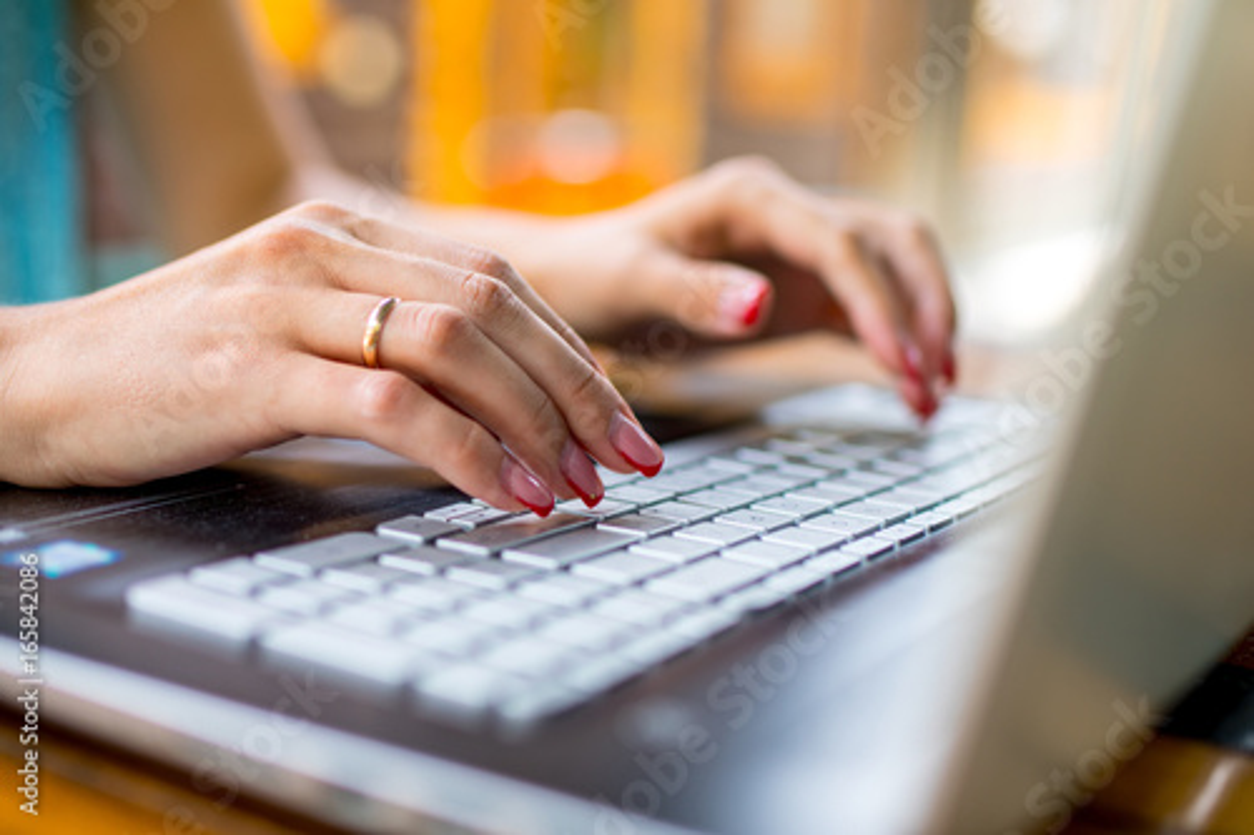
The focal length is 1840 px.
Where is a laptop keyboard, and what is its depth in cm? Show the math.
Position in the image: (585, 570)
Endpoints: (141, 623), (1029, 472)
Size in the image = √((1029 − 141)² + (623 − 472)²) = 901 px
Real size ≈ 25.0 cm
Distance from the camera = focal length × real size ÷ size in the image = 1840 × 25.0 ÷ 901 = 51.1 cm
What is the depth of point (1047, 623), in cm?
41.3
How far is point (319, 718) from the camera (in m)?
0.430
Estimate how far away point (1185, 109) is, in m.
0.446
